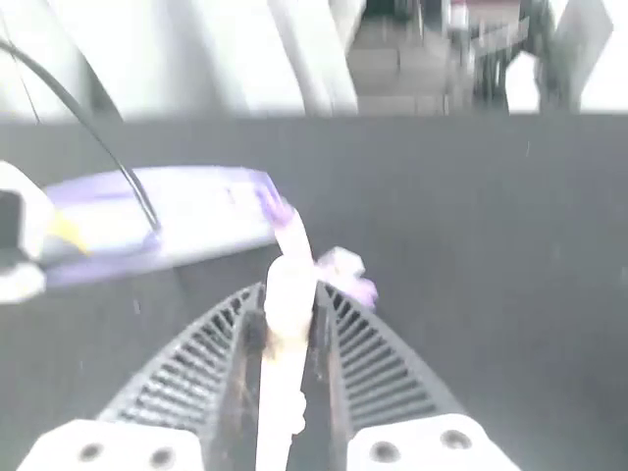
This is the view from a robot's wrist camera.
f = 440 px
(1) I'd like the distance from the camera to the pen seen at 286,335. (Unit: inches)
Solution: 5.1 inches
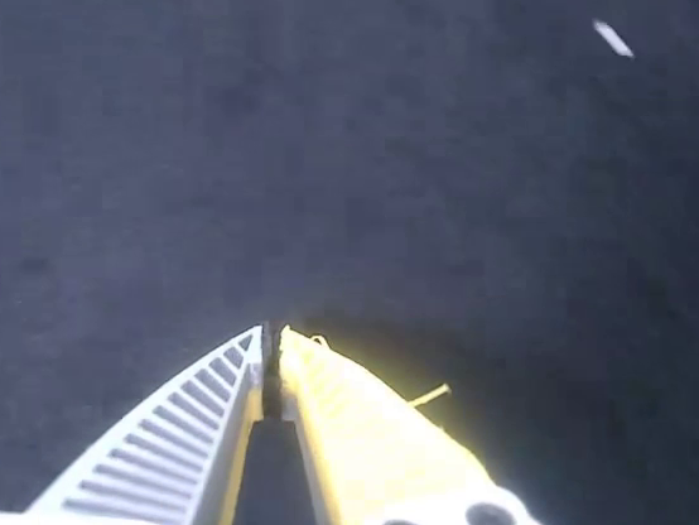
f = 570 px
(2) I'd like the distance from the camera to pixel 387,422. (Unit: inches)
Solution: 3.8 inches
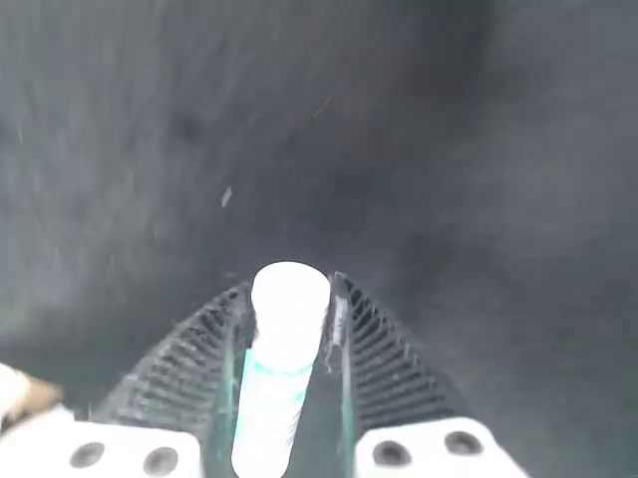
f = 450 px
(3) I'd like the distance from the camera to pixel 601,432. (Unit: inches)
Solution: 9.0 inches
